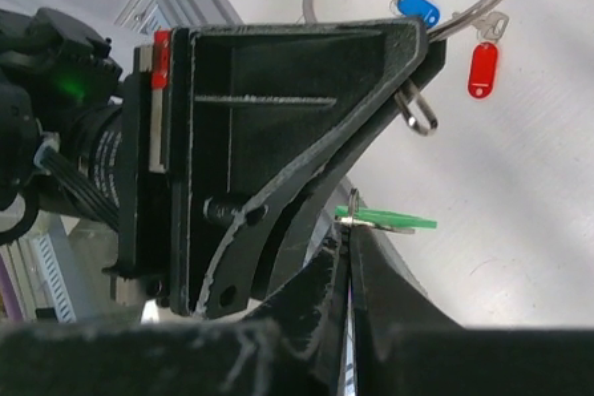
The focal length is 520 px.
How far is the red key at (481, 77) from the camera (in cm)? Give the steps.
True size ≈ 4.9 cm
Edges: (478, 99), (487, 42)
Size in pixels = √((487 − 478)² + (99 − 42)²) = 58 px
Depth = focal length × true size ÷ size in pixels = 520 × 4.9 ÷ 58 = 43.9 cm
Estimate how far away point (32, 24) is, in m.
0.27
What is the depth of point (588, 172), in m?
0.40
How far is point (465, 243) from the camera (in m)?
0.44
